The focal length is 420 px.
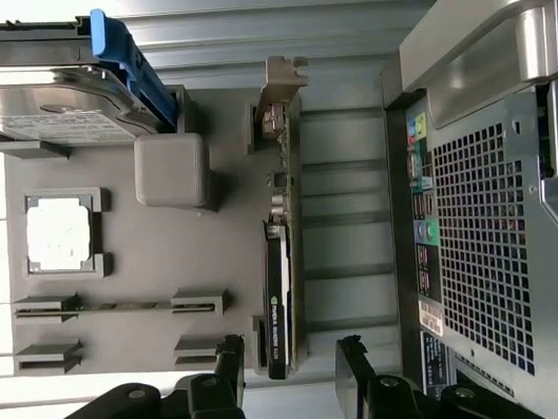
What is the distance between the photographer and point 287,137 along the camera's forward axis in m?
0.23

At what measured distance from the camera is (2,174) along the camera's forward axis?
30.6 cm

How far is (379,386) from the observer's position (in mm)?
102

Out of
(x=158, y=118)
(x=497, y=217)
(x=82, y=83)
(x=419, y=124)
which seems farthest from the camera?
(x=419, y=124)

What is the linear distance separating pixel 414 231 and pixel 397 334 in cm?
8.0

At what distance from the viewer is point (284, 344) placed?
0.23m

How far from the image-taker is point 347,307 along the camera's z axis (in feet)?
1.03

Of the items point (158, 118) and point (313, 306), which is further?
point (313, 306)

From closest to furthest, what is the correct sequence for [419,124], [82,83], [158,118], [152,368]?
[82,83], [158,118], [419,124], [152,368]

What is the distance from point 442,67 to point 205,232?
0.19m

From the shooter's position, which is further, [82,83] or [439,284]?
[439,284]

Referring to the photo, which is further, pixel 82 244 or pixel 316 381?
pixel 316 381

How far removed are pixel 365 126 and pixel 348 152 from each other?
2.4 centimetres

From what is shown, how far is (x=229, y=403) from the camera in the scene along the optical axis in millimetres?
92

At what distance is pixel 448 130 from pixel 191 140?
0.15 meters

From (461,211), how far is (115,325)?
0.814 ft

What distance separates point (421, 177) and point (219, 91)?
0.513 feet

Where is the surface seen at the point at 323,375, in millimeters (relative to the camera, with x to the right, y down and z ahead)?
(34, 126, 312)

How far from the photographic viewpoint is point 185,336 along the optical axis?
30.4 cm

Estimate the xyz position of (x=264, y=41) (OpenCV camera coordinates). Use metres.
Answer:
(-0.011, -0.126, 0.317)

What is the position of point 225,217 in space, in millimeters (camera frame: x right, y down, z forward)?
(-40, 6, 308)

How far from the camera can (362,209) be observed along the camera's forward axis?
1.036ft

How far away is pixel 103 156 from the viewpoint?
0.30 meters
